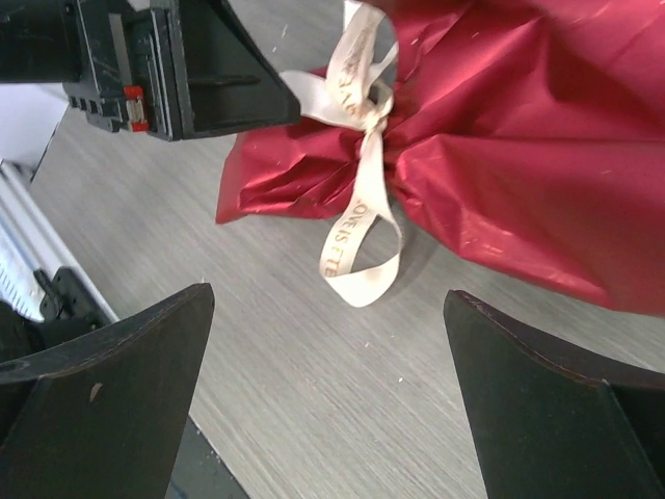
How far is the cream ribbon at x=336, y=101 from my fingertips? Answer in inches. 5.7 inches
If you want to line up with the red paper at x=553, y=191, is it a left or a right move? right
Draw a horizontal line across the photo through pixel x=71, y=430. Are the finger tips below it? no
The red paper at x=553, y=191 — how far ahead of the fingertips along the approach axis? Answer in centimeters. 5.0 centimeters
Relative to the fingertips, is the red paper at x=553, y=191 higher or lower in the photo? higher
